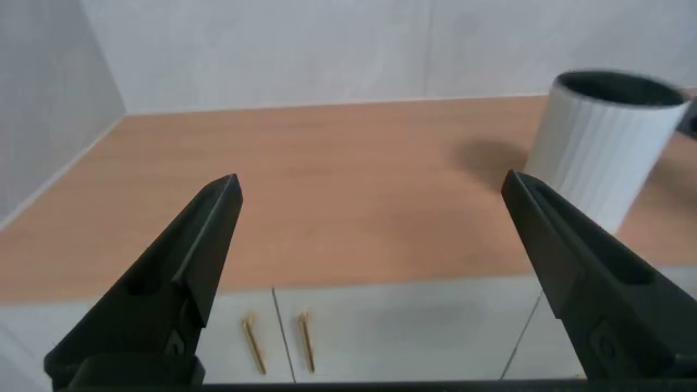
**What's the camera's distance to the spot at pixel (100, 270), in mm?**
461

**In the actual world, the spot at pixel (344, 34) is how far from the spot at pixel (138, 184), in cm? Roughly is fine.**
56

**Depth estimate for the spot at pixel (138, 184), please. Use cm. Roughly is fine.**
63

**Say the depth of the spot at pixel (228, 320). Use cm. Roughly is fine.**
49

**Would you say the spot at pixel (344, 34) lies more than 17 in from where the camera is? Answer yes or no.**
yes

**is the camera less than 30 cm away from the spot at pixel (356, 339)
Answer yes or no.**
no

